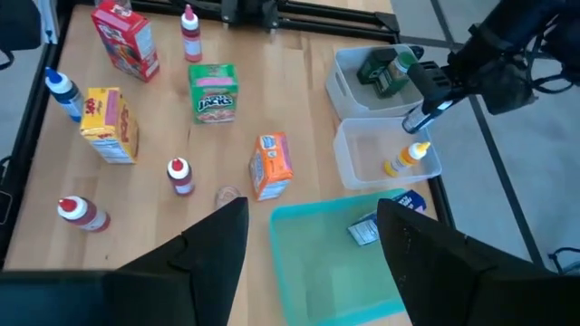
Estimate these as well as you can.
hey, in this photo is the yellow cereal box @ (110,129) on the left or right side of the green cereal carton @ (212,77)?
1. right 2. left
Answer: 2
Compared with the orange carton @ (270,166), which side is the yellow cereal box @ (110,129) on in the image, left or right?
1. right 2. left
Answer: 2
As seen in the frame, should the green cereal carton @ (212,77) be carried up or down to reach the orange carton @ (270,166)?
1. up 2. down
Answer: 2
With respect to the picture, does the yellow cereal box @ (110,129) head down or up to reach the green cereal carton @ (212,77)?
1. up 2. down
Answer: 1
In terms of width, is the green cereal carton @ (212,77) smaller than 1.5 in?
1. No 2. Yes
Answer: 1
